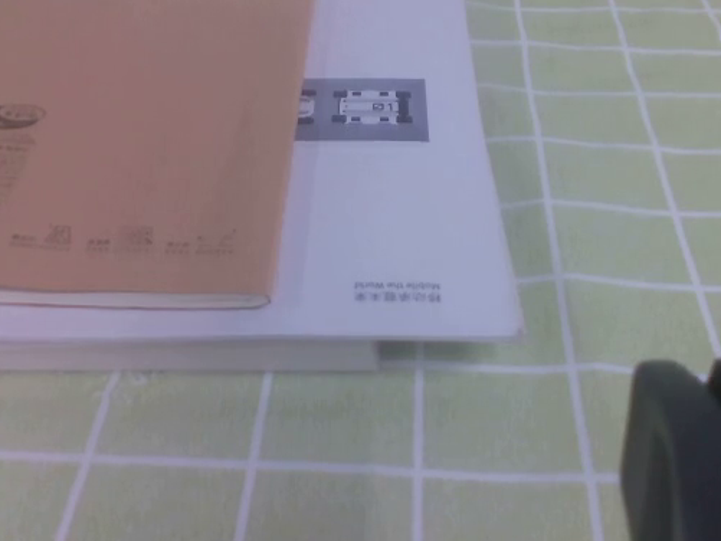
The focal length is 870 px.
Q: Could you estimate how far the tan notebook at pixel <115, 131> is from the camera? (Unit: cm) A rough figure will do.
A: 32
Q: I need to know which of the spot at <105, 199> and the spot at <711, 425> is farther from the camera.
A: spot at <105, 199>
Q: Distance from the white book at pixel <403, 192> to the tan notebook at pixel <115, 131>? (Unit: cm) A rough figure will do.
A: 11
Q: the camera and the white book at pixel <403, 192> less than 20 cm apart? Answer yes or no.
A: no
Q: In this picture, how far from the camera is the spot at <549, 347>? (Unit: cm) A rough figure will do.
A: 28
